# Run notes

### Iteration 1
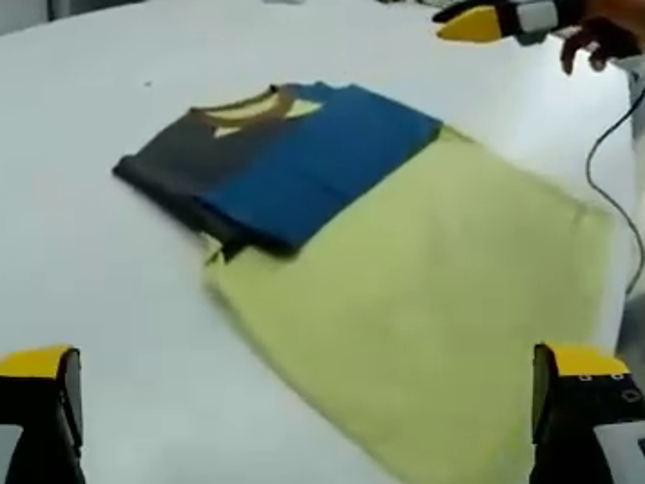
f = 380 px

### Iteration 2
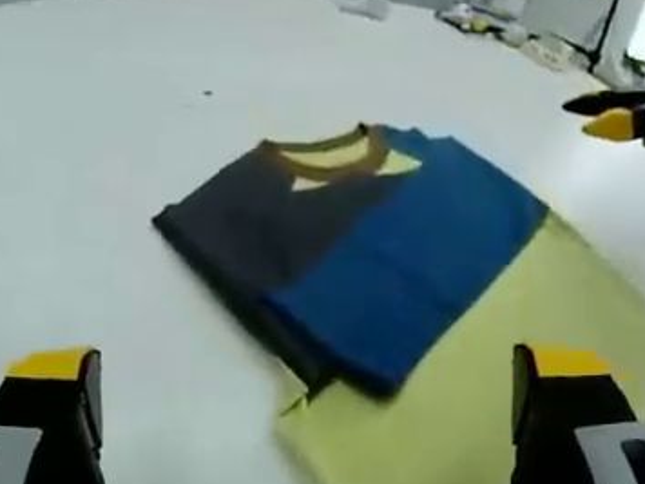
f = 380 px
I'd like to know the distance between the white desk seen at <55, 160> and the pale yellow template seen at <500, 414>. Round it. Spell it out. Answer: thirty-seven centimetres
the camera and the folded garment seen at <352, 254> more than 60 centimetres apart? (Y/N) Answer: N
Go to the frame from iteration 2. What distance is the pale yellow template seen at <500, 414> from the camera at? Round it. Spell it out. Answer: twenty centimetres
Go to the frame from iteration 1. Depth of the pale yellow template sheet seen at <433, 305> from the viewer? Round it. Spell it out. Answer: twenty-six centimetres
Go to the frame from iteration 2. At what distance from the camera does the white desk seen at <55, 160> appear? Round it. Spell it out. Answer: twenty-five centimetres
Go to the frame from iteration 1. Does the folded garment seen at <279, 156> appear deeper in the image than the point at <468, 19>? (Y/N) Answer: Y
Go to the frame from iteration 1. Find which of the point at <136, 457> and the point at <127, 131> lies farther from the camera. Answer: the point at <127, 131>
